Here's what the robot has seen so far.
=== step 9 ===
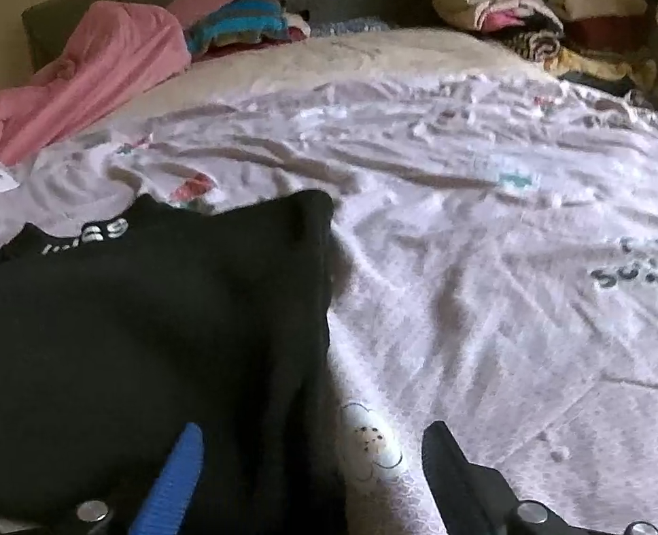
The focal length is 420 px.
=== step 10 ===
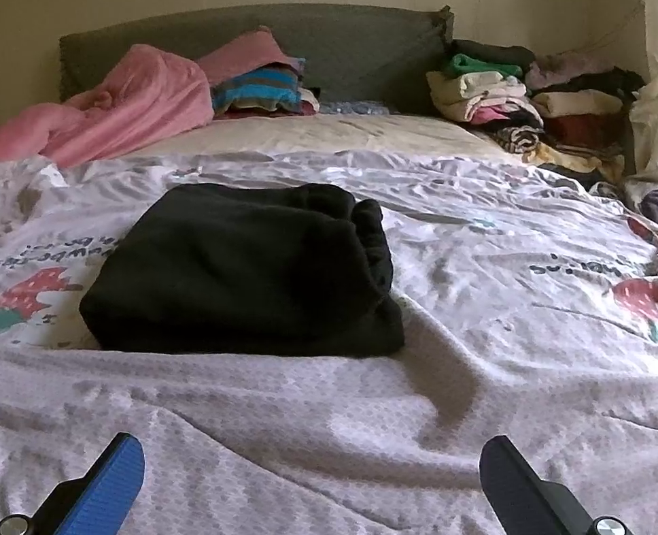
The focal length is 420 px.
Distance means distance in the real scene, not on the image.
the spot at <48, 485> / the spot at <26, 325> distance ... 6.8 in
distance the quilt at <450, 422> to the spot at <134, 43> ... 94.6 in
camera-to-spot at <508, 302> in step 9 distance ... 8.2 in
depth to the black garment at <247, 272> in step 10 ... 9.9 in
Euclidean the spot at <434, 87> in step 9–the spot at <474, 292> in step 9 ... 17.6 in
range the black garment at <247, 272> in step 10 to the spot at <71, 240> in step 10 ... 12.0 in
